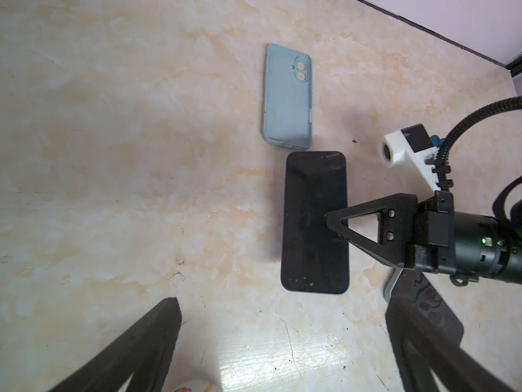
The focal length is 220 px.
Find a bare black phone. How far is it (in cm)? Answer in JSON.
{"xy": [314, 257], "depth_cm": 23.1}
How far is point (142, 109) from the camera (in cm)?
25.3
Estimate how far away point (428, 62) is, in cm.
48.2
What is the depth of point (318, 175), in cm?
25.0
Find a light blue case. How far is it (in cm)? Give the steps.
Location: (286, 131)
Endpoints: (287, 48), (287, 147)
Span in the image = 147 − 48 = 99 px
Actual span ≈ 15.4 cm
Distance = focal length × actual span ÷ span in the image = 220 × 15.4 ÷ 99 = 34.2 cm
